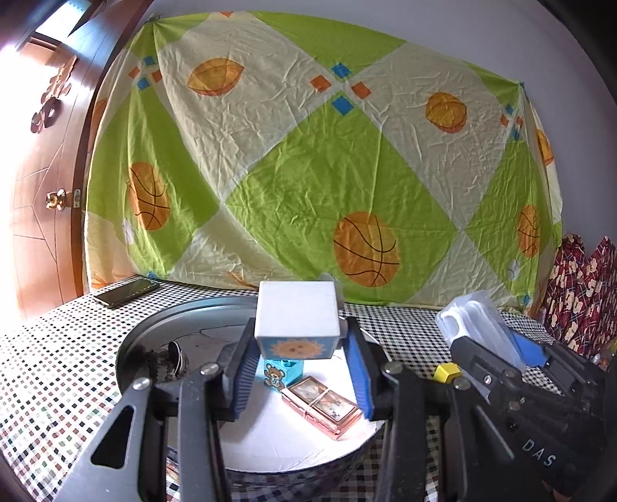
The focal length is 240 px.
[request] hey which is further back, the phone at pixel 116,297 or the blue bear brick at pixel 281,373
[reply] phone
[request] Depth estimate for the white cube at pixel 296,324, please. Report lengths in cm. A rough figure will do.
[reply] 10
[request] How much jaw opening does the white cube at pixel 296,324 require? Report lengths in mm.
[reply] 37
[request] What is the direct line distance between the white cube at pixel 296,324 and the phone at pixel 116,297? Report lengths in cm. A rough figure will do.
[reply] 46
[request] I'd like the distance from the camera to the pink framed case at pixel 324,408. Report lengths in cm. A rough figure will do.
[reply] 19
